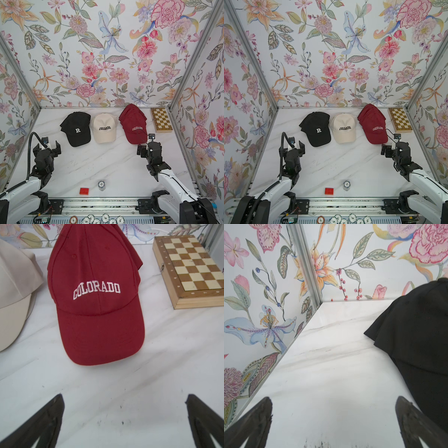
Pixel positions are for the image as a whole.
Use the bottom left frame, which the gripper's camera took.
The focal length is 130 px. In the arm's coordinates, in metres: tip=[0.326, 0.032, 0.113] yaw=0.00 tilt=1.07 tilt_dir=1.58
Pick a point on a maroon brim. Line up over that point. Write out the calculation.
Maroon brim: at (102, 339)
Going straight down, the gripper lands at: (125, 412)
Offset right in the image ≈ -0.039 m
Offset up in the image ≈ 0.093 m
Image right, in the arm's axes = (cos(yaw), sin(yaw)) = (cos(0.00), sin(0.00)) = (1.000, 0.000)
Image up, in the arm's axes = (-sin(yaw), cos(yaw)) = (0.000, 1.000)
Move = offset right × image right + offset up × image up = -0.039 × (1.000, 0.000) + 0.093 × (0.000, 1.000) = (-0.039, 0.093) m
Target = tip + move = (0.326, 0.032) + (-0.039, 0.093) = (0.287, 0.125) m
Length of the move = √((-0.039)² + 0.093²) = 0.101 m
Already lined up (within 0.02 m)? 0.101 ≥ 0.02, so no
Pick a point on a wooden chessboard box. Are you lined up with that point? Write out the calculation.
Wooden chessboard box: at (193, 270)
Going straight down, the gripper lands at: (125, 412)
Offset right in the image ≈ 0.155 m
Offset up in the image ≈ 0.260 m
Image right, in the arm's axes = (cos(yaw), sin(yaw)) = (cos(0.00), sin(0.00)) = (1.000, 0.000)
Image up, in the arm's axes = (-sin(yaw), cos(yaw)) = (0.000, 1.000)
Move = offset right × image right + offset up × image up = 0.155 × (1.000, 0.000) + 0.260 × (0.000, 1.000) = (0.155, 0.260) m
Target = tip + move = (0.326, 0.032) + (0.155, 0.260) = (0.481, 0.292) m
Length of the move = √(0.155² + 0.260²) = 0.303 m
Lined up (within 0.02 m)? 0.303 ≥ 0.02, so no
